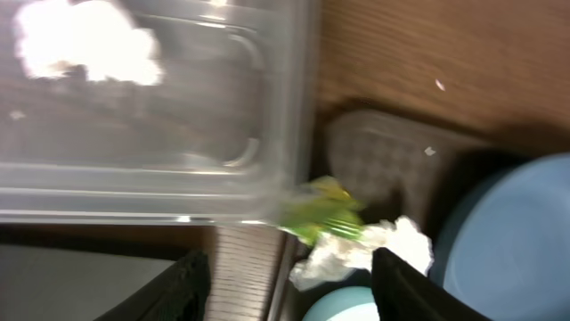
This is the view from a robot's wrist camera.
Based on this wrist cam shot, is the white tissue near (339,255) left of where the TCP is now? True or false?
false
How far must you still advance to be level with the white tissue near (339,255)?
about 10.2 cm
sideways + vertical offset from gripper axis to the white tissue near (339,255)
4.2 cm right, 9.6 cm down
